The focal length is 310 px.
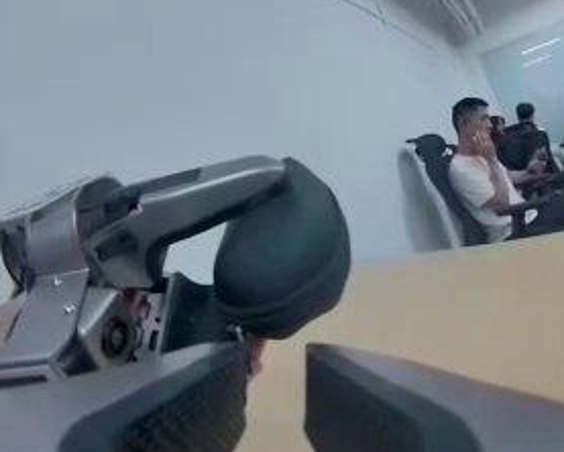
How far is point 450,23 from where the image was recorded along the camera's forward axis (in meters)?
3.825

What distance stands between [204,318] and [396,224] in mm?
1419

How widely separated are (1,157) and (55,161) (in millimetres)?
117

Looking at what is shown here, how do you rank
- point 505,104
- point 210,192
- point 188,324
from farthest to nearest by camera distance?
point 505,104
point 188,324
point 210,192

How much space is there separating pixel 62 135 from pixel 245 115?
0.546 m

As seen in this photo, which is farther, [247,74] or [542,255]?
[247,74]

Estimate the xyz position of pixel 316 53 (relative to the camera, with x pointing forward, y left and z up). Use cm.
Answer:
(127.5, -16.3, 79.0)

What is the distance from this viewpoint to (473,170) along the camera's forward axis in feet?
4.476

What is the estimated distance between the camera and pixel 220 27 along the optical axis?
923mm

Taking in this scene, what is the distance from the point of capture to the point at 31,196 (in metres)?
0.526

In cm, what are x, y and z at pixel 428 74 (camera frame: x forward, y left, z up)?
(240.7, -133.6, 134.3)

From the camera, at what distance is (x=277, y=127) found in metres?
1.026

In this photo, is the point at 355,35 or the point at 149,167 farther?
the point at 355,35

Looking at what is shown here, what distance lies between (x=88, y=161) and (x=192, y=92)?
1.207ft

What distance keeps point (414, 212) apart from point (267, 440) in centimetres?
148.4

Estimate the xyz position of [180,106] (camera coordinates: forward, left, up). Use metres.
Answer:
(0.787, 0.285, 0.328)

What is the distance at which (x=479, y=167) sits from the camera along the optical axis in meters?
1.355

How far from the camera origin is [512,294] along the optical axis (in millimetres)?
525

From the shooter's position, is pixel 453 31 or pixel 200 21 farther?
pixel 453 31

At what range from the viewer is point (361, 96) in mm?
1466

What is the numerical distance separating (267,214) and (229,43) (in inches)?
39.96

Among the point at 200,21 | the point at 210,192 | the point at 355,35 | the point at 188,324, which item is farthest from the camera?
the point at 355,35

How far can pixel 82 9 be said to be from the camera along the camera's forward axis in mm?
611
